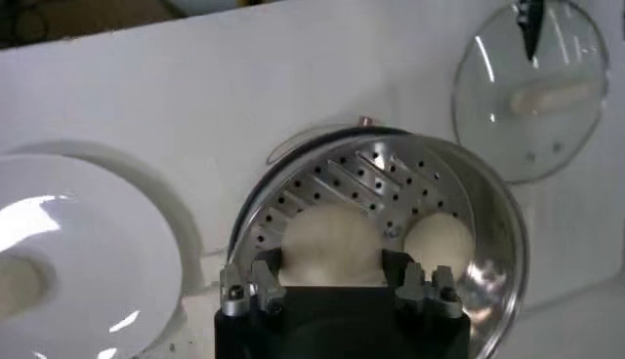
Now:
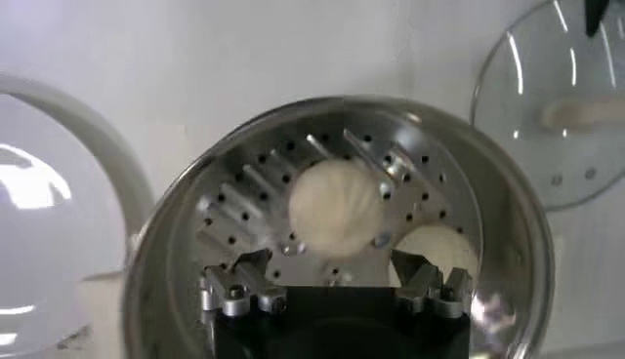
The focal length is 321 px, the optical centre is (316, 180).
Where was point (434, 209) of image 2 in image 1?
[433, 201]
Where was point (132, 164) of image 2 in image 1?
[174, 196]
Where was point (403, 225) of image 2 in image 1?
[410, 219]
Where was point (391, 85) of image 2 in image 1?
[382, 97]
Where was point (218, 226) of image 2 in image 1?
[268, 241]
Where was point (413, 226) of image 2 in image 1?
[417, 219]
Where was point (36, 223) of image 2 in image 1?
[102, 258]
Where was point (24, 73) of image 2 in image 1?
[76, 134]
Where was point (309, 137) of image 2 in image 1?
[329, 161]
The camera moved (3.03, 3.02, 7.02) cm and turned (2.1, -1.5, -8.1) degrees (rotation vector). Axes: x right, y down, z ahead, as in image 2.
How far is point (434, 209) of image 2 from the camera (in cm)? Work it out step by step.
Match in image 1: (433, 201)
Lens distortion: small
Without the rotation = (433, 201) rotated by (-2.1, 1.5, 8.1) degrees = (438, 230)
Disparity in y = 230 − 209 = 21 px
Pixels from centre = 230 − 180 = 50 px
Depth = (focal length × move down − pixels from centre × move ahead) / disparity = (321 × 3.02 − 50 × 7.02) / 21 = (969.42 − 351) / 21 = 618.42 / 21 = 29.4 cm
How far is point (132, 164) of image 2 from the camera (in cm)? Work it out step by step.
Match in image 1: (174, 196)
Lens distortion: small
Without the rotation = (174, 196) rotated by (-2.1, 1.5, 8.1) degrees = (182, 188)
Disparity in x = 182 − 132 = 50 px
Pixels from centre = 182 − 316 = -134 px
Depth = (focal length × move right − pixels from centre × move ahead) / disparity = (321 × 3.03 − (-134) × 7.02) / 50 = (972.63 − (-940.68)) / 50 = 1913.31 / 50 = 38.3 cm
